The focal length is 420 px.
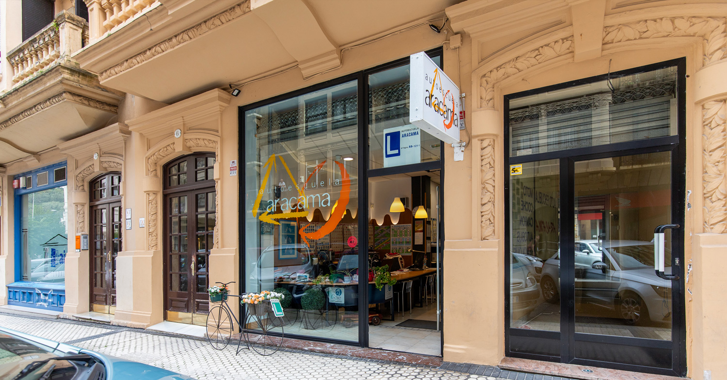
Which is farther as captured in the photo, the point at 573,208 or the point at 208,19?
the point at 208,19

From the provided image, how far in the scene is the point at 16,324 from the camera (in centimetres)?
929

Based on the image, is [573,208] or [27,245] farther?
[27,245]

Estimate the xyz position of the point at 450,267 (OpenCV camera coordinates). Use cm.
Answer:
(103, 92, 495)

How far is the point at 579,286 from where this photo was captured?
4.58m

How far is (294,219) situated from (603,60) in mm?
4762

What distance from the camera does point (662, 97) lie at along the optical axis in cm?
424

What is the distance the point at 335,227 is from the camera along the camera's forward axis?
20.8 ft

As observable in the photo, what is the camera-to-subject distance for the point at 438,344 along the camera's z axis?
577 cm

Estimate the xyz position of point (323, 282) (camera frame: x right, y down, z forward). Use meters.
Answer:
(-0.64, 1.47, 6.62)

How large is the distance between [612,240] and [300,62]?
4.72 m

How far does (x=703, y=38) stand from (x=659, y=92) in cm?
57

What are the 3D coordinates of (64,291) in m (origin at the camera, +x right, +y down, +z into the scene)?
(-7.48, 2.54, 10.41)

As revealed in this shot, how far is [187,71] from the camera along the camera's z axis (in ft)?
22.3

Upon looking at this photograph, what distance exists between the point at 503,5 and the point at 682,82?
1.92 m

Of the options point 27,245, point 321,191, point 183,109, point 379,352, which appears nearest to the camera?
point 379,352

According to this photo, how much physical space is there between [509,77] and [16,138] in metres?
12.1

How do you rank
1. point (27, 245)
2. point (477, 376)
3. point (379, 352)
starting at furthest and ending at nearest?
1. point (27, 245)
2. point (379, 352)
3. point (477, 376)

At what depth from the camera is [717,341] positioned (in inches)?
143

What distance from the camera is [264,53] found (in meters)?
6.20

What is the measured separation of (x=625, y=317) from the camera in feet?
14.3

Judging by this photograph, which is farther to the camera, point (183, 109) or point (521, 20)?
point (183, 109)

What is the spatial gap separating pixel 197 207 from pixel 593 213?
6801mm
